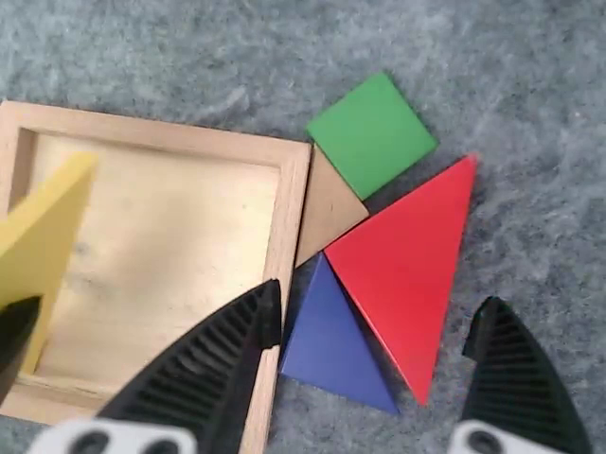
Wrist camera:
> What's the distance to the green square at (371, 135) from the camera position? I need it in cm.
Looks like 16.1cm.
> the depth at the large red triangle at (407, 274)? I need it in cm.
Roughly 15.8cm.
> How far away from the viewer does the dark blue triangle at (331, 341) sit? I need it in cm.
15.9cm, roughly.
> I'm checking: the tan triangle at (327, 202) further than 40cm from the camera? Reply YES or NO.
NO.
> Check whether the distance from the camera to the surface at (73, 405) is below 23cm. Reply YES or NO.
YES.
